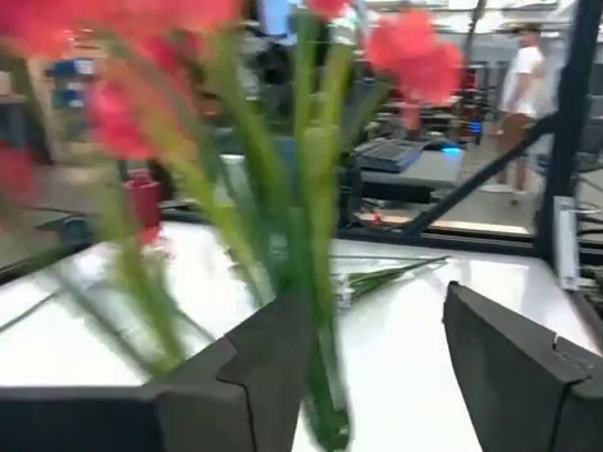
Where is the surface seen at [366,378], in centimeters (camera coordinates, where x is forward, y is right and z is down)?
(37.1, 6.0, 14.0)

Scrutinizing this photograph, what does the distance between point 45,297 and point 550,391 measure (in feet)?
1.953

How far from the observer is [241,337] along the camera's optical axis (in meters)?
0.075

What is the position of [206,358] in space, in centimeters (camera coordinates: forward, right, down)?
(6.8, -1.5, 2.1)

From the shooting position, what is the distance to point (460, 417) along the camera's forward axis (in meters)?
0.322

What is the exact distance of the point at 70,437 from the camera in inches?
1.49

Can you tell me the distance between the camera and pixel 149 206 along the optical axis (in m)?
0.644

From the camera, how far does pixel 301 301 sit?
97 millimetres

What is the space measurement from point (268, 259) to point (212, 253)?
0.577m

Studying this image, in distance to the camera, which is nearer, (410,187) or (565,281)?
(565,281)

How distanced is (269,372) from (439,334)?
41.1 cm

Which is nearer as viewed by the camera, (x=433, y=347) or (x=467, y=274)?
(x=433, y=347)

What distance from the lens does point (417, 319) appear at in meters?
0.471

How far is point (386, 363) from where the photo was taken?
39.3 cm

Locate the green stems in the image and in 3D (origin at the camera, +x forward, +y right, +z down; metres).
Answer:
[310,239], at (0.112, 0.003, 0.004)

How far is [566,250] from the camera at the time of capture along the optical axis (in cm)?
56.1

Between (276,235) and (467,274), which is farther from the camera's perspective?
(467,274)
